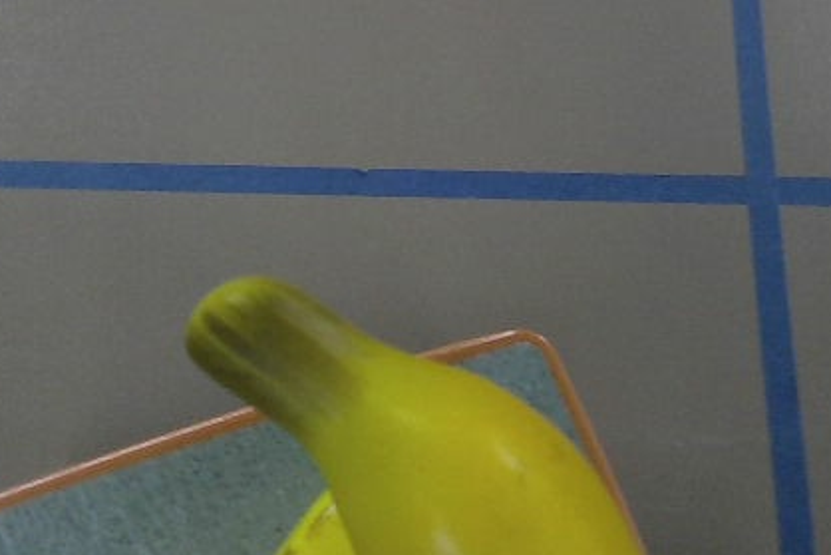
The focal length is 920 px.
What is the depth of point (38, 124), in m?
0.325
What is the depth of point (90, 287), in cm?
30.4
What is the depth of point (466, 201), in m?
0.310
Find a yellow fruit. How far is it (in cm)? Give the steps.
Pixel: (499, 552)
Edge pixels: (351, 540), (539, 414)
Apparent span = √((539 − 351)² + (540 − 414)²) = 226 px
Actual span ≈ 3.5 cm
Distance = focal length × actual span / apparent span = 920 × 3.5 / 226 = 14.2 cm
